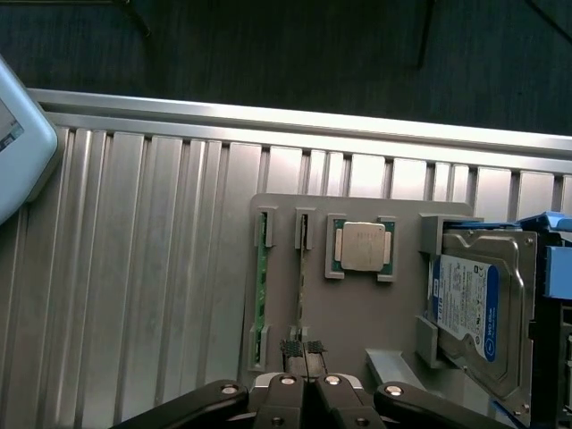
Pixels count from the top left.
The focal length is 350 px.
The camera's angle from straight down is 4 deg.
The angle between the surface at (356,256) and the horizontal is 2 deg.
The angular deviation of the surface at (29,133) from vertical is 87 deg.
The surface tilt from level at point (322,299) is 1 deg.
